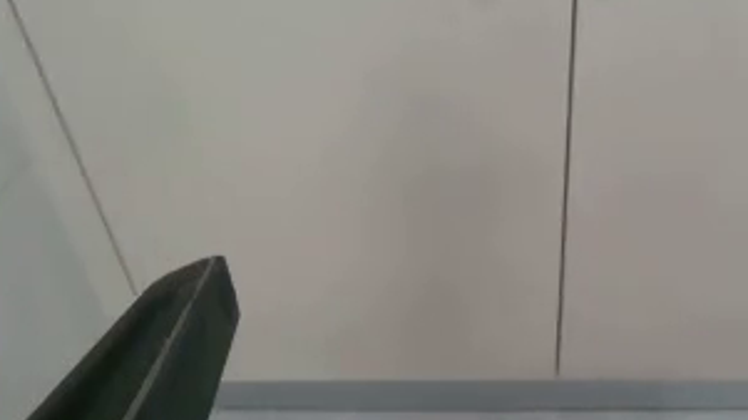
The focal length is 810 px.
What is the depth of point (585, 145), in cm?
58.1
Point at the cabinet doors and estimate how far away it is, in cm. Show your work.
Location: (431, 108)
Endpoints: (68, 118), (565, 118)
Apparent span = 565 - 68 = 497 px
Physical span ≈ 34.7 cm
Depth = focal length × physical span / apparent span = 810 × 34.7 / 497 = 56.6 cm
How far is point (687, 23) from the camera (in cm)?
52.0
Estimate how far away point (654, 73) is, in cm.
54.2
